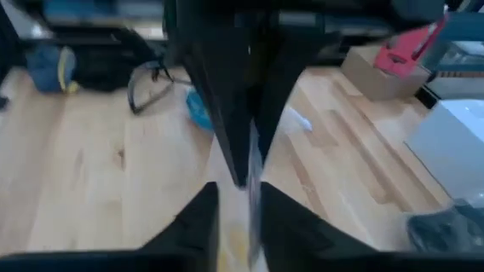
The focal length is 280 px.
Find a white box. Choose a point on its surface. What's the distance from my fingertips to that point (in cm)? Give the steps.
Where the fingertips would meet: pixel (242, 199), depth: about 10.9 cm
White box: pixel (448, 143), depth: about 36.6 cm
Ahead = object depth - fingertip depth = 36.6 - 10.9 = 25.7 cm
Right of the fingertips: about 29.9 cm
Down from the fingertips: about -3.0 cm
Distance = sqrt(ahead^2 + right^2 + down^2) = sqrt(25.7^2 + 29.9^2 + (-3.0)^2) = 39.5 cm
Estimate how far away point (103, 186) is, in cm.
31.9
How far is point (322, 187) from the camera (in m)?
0.354
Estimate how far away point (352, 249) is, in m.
0.061
